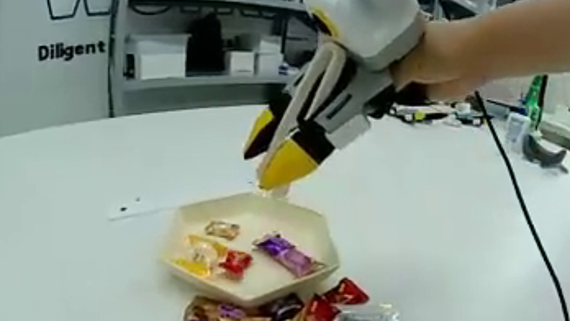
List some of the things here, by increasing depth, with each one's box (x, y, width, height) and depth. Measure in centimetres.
1. yellow candy packet: [174, 234, 55, 43]; 35.8 cm
2. red candy packet: [323, 277, 47, 29]; 36.7 cm
3. purple candy packet: [254, 234, 70, 43]; 38.6 cm
4. beige hexagonal tray: [161, 193, 178, 113]; 49.1 cm
5. white storage bin: [131, 34, 57, 46]; 185.4 cm
6. white storage bin: [228, 51, 28, 24]; 248.8 cm
7. white storage bin: [256, 52, 27, 25]; 259.6 cm

